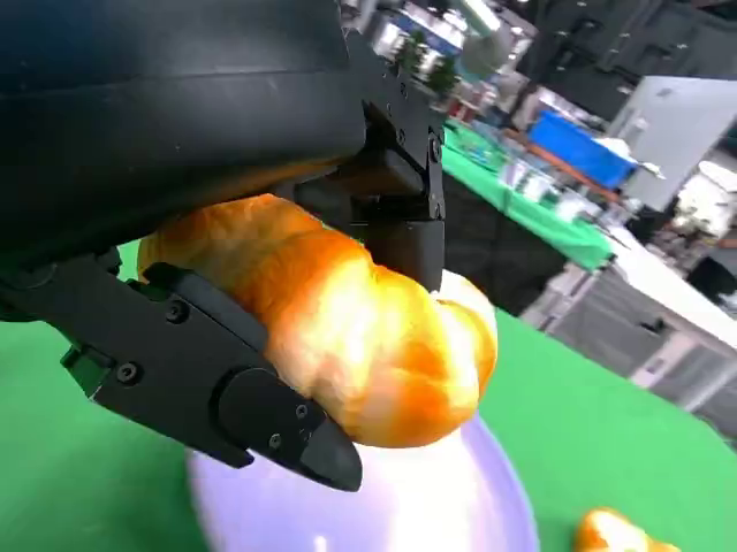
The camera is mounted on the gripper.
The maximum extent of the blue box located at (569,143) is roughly 9.5 inches.
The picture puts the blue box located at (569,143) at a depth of 41.4 inches.
